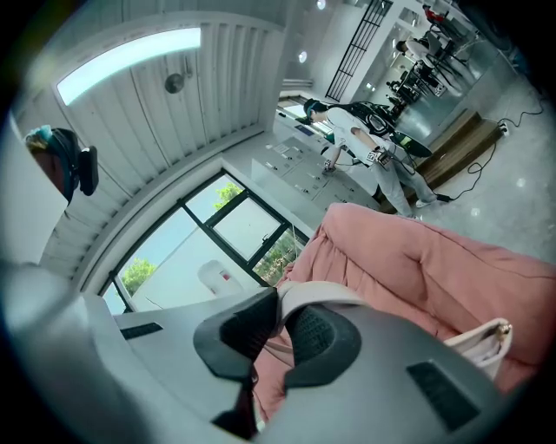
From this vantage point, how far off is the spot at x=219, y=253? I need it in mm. About 1801 mm.
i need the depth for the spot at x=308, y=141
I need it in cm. Depth: 273.6 cm.
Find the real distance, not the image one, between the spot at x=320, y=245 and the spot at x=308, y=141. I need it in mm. ~3090 mm
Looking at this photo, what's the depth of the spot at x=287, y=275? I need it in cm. About 47.5 cm.
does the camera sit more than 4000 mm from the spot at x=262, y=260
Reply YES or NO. NO
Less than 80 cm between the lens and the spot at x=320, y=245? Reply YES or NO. YES
